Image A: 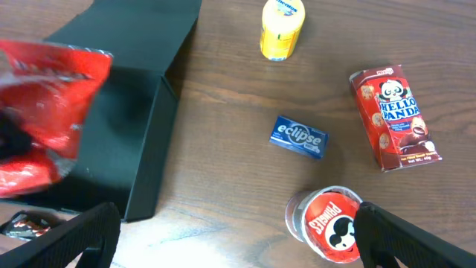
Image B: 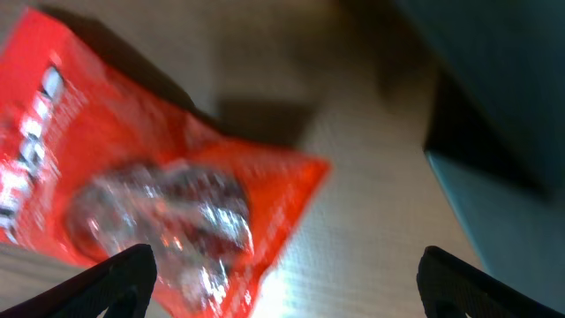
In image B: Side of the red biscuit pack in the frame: left.
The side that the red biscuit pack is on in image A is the right.
